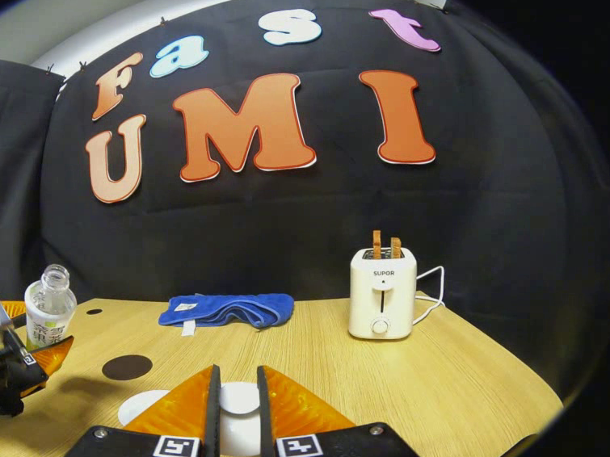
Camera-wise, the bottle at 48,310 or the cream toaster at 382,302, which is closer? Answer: bottle
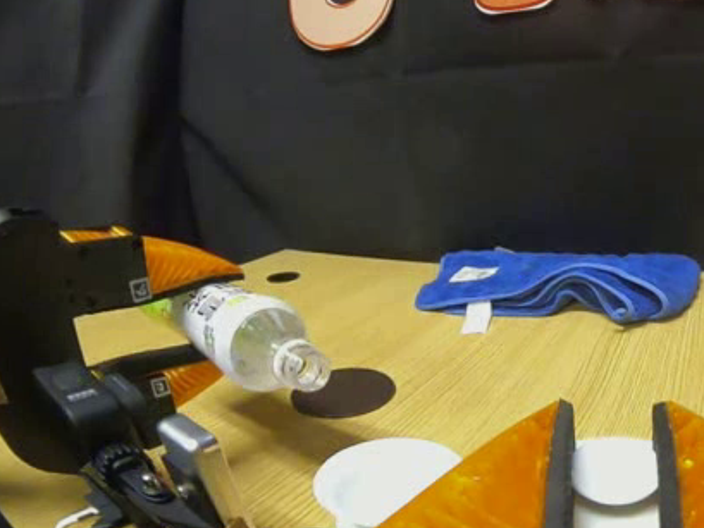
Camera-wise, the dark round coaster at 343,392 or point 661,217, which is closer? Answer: dark round coaster at 343,392
